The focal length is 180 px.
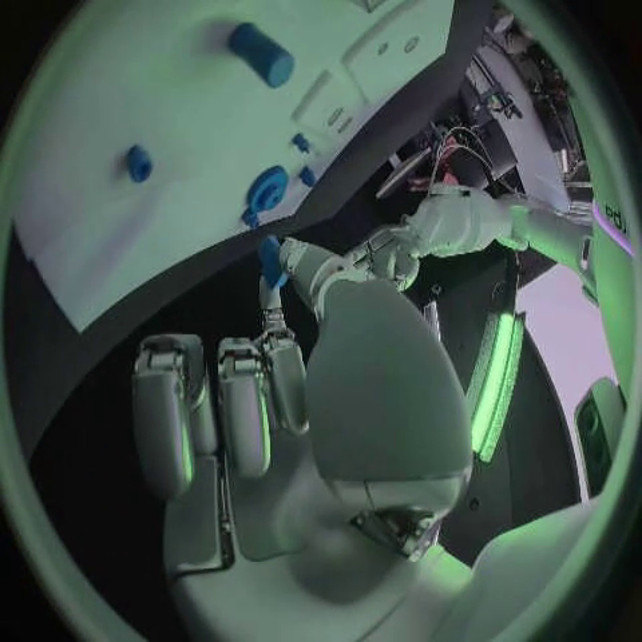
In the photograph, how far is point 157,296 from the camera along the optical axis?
0.196 meters

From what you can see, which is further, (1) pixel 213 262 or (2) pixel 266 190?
(1) pixel 213 262

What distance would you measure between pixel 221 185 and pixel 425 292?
3.117 metres

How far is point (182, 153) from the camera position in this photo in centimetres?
8.1

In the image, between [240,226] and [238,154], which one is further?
[240,226]

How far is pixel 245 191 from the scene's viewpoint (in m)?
0.183

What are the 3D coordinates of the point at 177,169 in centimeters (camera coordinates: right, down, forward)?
(-9.8, -8.6, 8.8)

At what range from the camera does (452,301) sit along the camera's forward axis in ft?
7.283

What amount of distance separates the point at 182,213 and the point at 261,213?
0.148 meters

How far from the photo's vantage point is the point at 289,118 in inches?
5.12

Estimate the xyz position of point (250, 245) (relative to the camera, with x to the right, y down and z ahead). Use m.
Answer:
(-0.137, -0.127, 0.353)

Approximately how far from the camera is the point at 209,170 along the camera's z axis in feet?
0.379

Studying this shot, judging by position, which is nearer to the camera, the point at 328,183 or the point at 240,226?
the point at 240,226

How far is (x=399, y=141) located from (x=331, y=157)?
12.65 inches

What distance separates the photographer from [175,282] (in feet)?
0.717

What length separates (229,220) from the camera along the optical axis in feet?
0.672

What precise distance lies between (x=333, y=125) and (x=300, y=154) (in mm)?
53

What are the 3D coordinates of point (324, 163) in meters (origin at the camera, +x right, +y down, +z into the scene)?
(0.014, -0.217, 0.267)

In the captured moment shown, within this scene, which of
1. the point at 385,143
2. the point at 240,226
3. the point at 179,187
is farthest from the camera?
the point at 385,143

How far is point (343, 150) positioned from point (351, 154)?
5.2 centimetres

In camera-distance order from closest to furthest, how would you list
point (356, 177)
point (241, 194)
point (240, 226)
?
point (241, 194), point (240, 226), point (356, 177)

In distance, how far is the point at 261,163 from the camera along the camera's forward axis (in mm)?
162

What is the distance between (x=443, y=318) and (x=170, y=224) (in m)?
2.818
